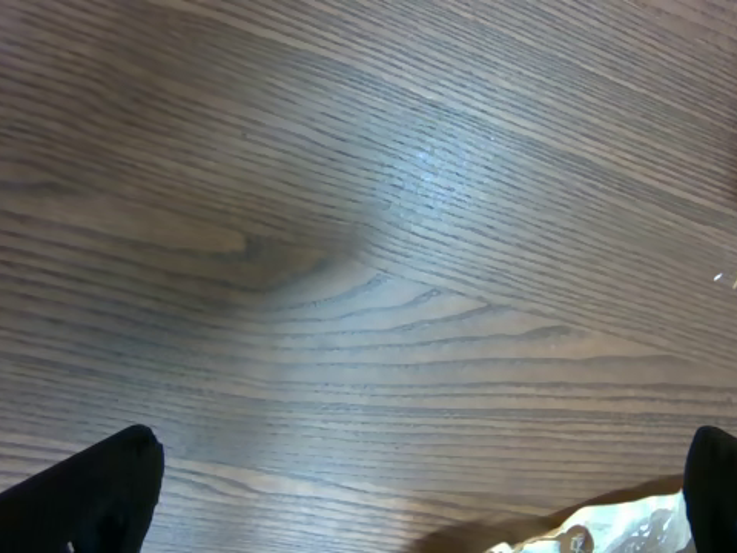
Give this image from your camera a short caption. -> Gripper over a wood-grain surface
What's nearer the camera in this picture, pixel 608,257 or pixel 17,292? -> Pixel 17,292.
Does the pouch at 596,529 fall at a range of less than 230 millimetres from the camera? True or false? -> False.
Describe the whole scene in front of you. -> A brown wooden surface with dark, wavy grain fills most of the view, with a soft patch of light reflecting off it. Two black gripper fingers show at the lower left and lower right corners. Near the right finger, a shiny, crinkled, pale object with brown markings pokes in from the bottom edge.
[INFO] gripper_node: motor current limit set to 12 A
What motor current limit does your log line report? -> The log line reports a motor current limit of 12 A.
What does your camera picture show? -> It shows a mostly bare wood-grain surface seen between two black gripper fingers, with part of a shiny, crinkled item at the bottom right.
